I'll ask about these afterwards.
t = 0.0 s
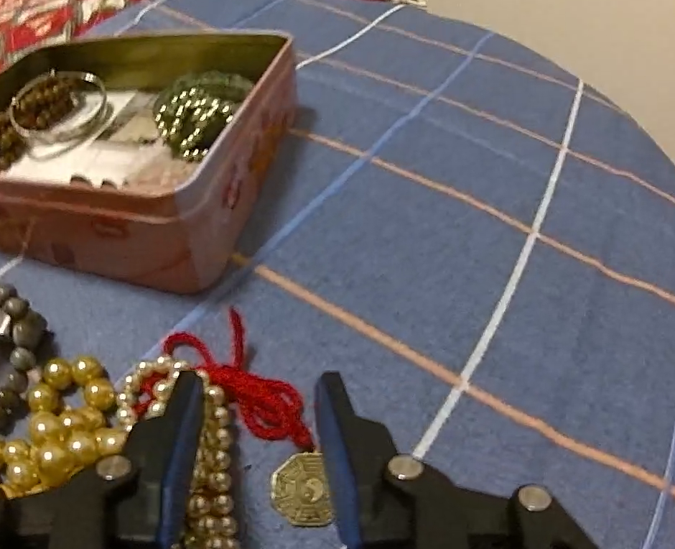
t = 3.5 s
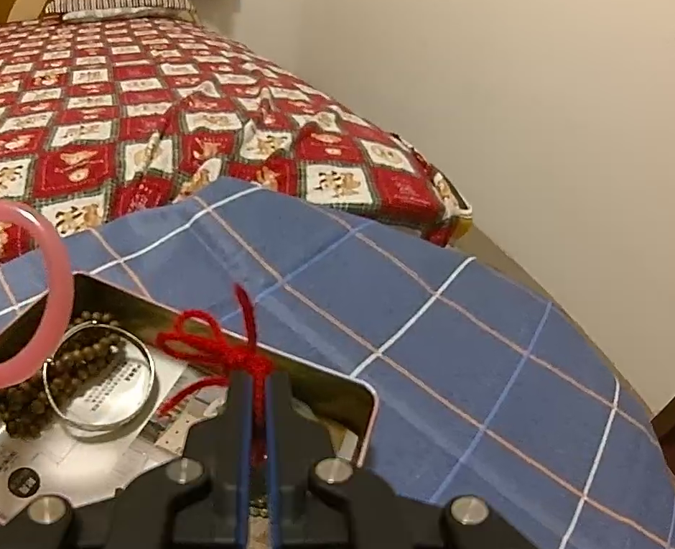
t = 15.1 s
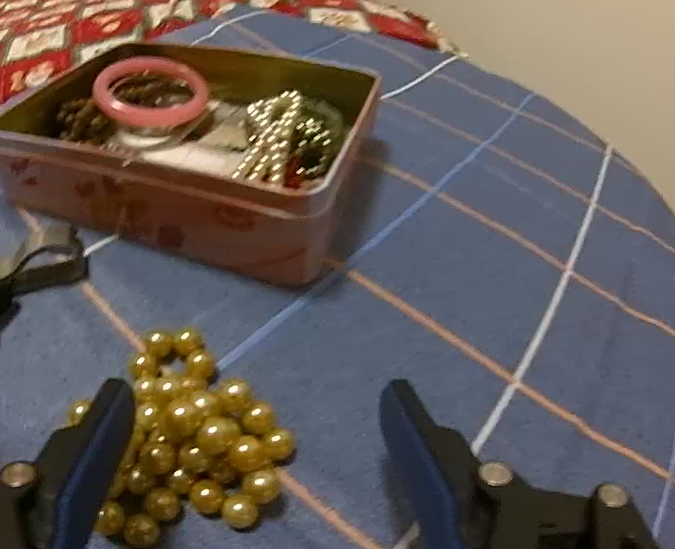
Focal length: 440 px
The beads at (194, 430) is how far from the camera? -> That's 0.117m.
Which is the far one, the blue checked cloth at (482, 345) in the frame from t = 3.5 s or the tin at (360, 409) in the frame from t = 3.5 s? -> the blue checked cloth
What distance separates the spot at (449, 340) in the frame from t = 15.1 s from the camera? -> 0.184m, roughly.
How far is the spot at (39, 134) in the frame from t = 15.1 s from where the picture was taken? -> It's about 0.224m away.
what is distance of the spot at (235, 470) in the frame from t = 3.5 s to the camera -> Somewhere near 0.079m.
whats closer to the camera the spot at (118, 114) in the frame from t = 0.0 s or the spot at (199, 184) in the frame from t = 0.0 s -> The spot at (199, 184) in the frame from t = 0.0 s is nearer.
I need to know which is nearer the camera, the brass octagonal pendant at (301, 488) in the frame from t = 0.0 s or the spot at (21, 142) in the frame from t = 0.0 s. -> The brass octagonal pendant at (301, 488) in the frame from t = 0.0 s is the nearer one.
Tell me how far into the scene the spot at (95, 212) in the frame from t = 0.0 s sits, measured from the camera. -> The spot at (95, 212) in the frame from t = 0.0 s sits about 0.135m away.
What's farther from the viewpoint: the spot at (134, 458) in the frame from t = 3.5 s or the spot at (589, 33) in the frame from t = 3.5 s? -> The more distant is the spot at (589, 33) in the frame from t = 3.5 s.
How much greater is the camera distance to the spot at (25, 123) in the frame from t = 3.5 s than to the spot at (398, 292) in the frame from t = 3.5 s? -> by 0.124m
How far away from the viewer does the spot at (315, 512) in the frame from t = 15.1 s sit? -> 0.126m or so.
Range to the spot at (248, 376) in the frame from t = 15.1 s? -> Its depth is about 0.159m.
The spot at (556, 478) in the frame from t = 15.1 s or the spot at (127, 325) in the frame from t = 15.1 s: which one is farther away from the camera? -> The spot at (127, 325) in the frame from t = 15.1 s, I'd say.
